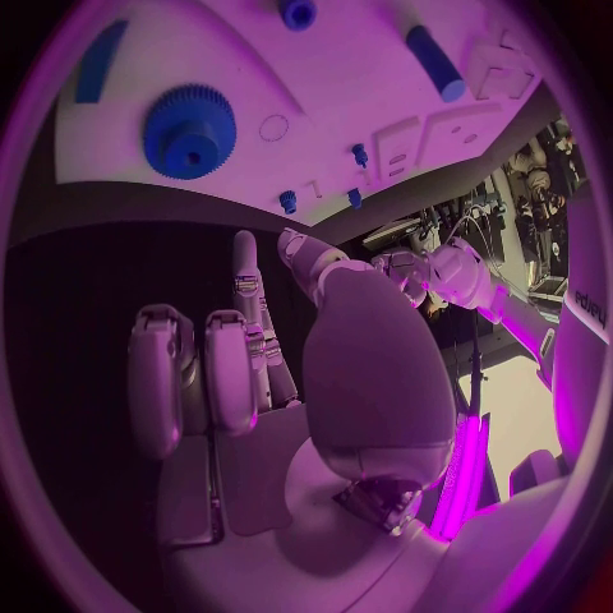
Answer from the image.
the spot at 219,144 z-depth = 0.090 m
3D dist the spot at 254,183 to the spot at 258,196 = 0.026 m
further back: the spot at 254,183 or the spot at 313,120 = the spot at 254,183
